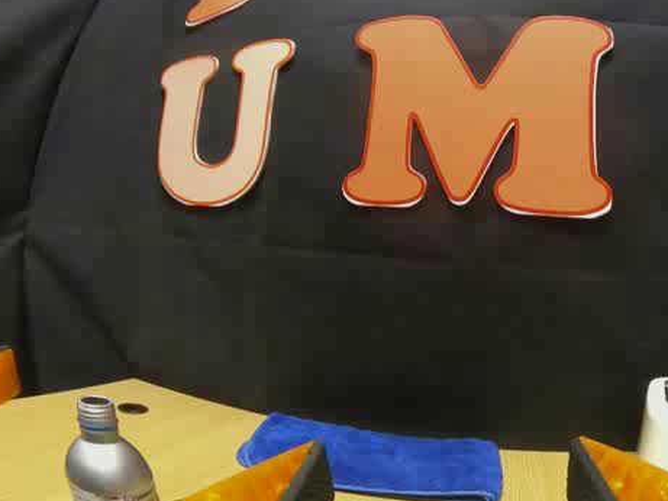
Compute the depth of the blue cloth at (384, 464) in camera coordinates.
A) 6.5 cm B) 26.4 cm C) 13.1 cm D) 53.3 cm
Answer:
D
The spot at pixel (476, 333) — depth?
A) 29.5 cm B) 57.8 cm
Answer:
B
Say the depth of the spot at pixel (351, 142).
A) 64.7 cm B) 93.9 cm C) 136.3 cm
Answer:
A
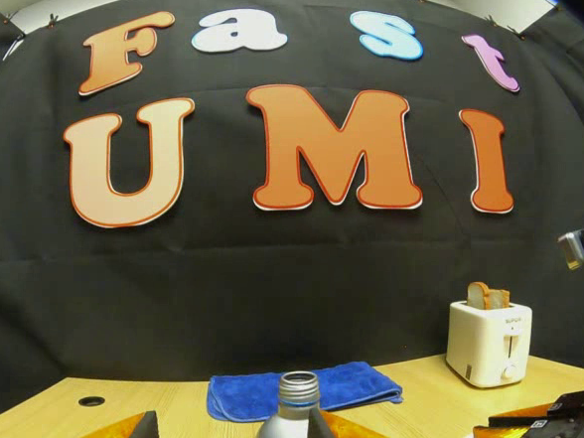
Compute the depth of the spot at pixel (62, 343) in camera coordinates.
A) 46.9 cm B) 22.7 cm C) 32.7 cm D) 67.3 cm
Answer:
A
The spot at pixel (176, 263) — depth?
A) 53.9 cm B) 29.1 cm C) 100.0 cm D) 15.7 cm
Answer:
A
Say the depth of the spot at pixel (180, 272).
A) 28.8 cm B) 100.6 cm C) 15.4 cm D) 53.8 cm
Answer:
D
